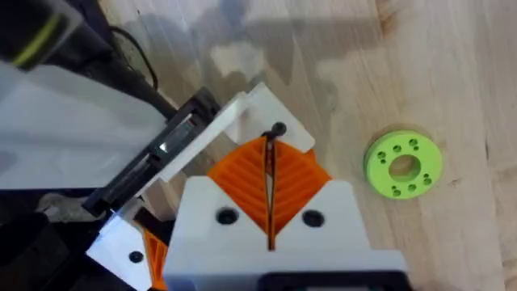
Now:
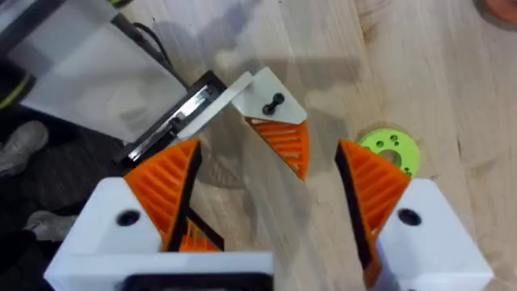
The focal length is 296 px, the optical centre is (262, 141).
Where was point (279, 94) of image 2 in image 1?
[280, 124]
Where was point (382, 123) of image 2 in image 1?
[400, 124]
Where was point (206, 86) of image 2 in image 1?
[190, 115]
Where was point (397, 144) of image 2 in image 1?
[416, 149]
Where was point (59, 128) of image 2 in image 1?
hidden
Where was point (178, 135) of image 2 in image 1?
[159, 174]
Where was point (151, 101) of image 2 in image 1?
[121, 143]
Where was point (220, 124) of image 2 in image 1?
hidden
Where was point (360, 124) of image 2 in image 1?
[375, 125]
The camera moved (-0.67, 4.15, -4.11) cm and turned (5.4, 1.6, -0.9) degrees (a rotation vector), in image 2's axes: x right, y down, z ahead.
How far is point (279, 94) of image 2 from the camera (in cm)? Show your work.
Match in image 1: (280, 124)
Lens distortion: small
Corrected for the turn = (280, 124) rotated by (-5.4, -1.6, 0.9) degrees = (272, 152)
Shift in y = 152 - 94 = 58 px
Pixels from centre = 152 - 141 = 11 px
Depth = (focal length * move down - pixels from centre * move ahead) / shift = (296 * 4.15 - 11 * (-4.11)) / 58 = (1228.4 - (-45.21)) / 58 = 1273.61 / 58 = 22.0 cm
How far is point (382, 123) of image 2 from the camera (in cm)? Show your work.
Match in image 1: (400, 124)
Lens distortion: small
Corrected for the turn = (400, 124) rotated by (-5.4, -1.6, 0.9) degrees = (390, 154)
Shift in y = 154 - 123 = 31 px
Pixels from centre = 154 - 141 = 13 px
Depth = (focal length * move down - pixels from centre * move ahead) / shift = (296 * 4.15 - 13 * (-4.11)) / 31 = (1228.4 - (-53.43)) / 31 = 1281.83 / 31 = 41.3 cm
